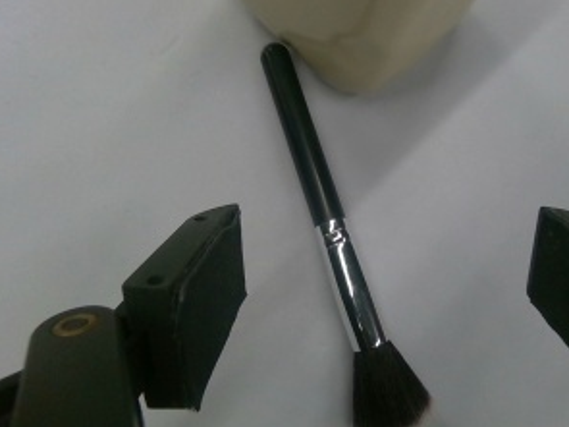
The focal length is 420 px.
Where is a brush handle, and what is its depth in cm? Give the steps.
Position in the image: (278, 64)
Edge pixels: (269, 44), (329, 220)
Size in pixels = sqrt((329 - 269)^2 + (220 - 44)^2) = 186 px
Actual size ≈ 7.4 cm
Depth = focal length * actual size / size in pixels = 420 * 7.4 / 186 = 16.7 cm
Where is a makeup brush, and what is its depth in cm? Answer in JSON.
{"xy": [392, 397], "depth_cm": 13.7}
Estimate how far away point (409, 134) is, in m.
0.173
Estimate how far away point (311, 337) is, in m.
0.154
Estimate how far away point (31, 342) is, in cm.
6.2
